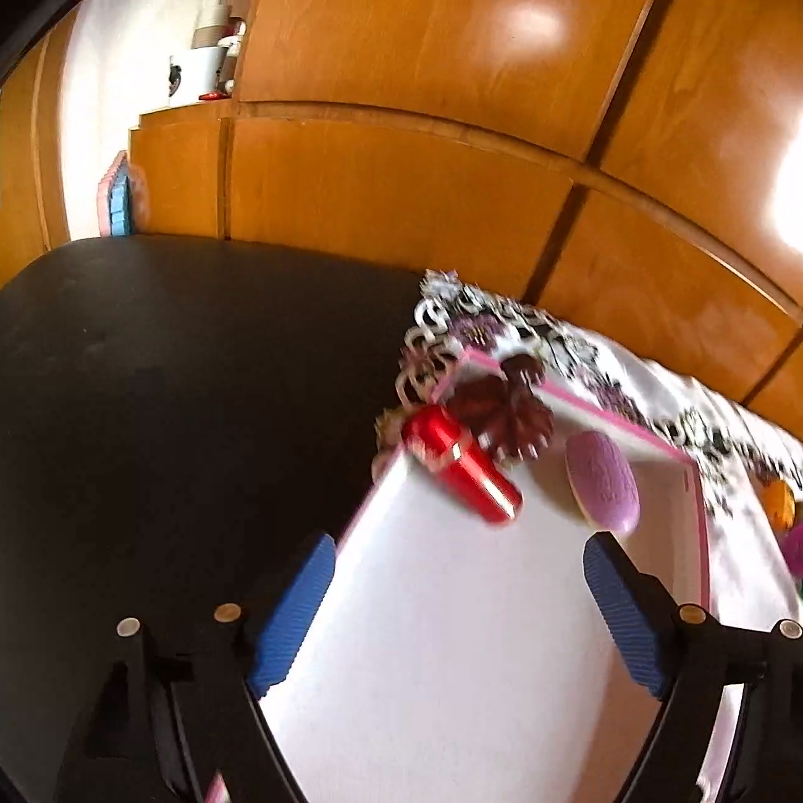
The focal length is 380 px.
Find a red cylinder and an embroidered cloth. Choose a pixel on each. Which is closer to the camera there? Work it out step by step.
Red cylinder: at (462, 467), depth ≈ 17.5 cm
Embroidered cloth: at (740, 525), depth ≈ 25.1 cm
Depths: 17.5 < 25.1
Answer: red cylinder
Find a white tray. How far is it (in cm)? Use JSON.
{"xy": [462, 618], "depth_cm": 16.0}
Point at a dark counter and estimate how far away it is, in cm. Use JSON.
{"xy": [153, 402], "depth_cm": 18.9}
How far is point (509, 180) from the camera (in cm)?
30.7
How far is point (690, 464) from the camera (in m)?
0.238
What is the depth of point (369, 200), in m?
0.333
